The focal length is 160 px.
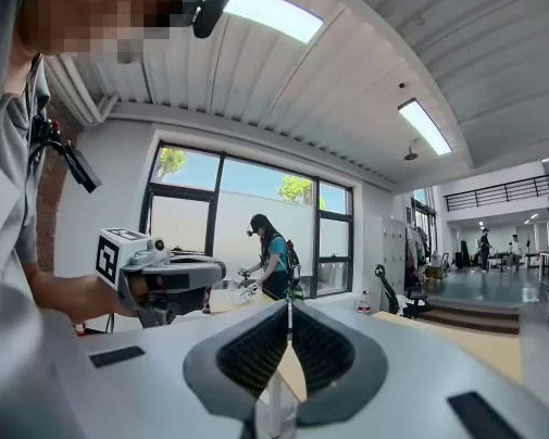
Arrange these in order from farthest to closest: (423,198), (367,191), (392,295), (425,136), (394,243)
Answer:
1. (423,198)
2. (367,191)
3. (394,243)
4. (392,295)
5. (425,136)

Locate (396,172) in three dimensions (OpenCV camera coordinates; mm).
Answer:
(2635, -1050, 2965)

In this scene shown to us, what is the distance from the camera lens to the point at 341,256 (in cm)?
304.1

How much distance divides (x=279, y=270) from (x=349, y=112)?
211.8 cm

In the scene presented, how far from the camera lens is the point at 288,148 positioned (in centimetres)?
237.8

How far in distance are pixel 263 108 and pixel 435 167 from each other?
3.514 metres

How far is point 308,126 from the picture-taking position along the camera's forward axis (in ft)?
6.956

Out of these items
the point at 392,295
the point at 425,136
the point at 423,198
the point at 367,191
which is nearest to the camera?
the point at 425,136

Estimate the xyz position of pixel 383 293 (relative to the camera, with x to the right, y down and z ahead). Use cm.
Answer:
(187.7, 131.6, 237.1)

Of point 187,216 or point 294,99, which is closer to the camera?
point 294,99

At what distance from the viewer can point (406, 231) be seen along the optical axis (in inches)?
128.97

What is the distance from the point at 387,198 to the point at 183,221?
166.39 inches

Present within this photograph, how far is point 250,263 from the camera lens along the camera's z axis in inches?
94.39

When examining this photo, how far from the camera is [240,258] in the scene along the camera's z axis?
7.722 ft

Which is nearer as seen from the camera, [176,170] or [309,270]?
[176,170]

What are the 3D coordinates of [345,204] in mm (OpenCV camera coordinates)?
(1498, -316, 3296)

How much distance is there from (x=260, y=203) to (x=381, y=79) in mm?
2242

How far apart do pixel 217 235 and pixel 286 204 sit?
1196 millimetres

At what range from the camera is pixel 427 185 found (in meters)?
2.624

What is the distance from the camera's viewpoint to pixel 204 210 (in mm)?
2244

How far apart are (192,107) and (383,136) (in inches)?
107.43

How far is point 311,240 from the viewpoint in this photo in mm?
2852

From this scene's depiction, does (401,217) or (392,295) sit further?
(401,217)
